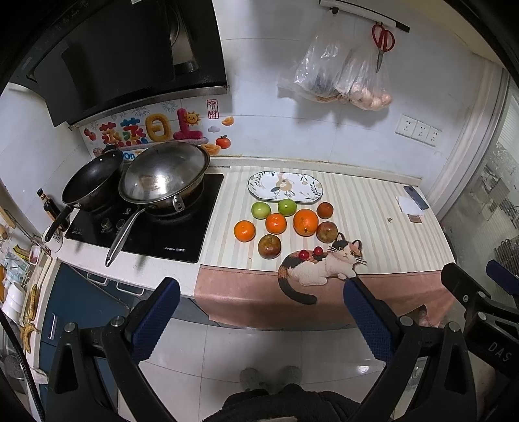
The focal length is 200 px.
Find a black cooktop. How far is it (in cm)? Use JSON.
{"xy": [175, 238], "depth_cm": 59.2}
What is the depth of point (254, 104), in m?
0.627
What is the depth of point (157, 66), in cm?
32.8
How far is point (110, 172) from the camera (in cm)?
70.8
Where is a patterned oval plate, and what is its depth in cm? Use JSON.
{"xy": [300, 188], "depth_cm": 74.0}
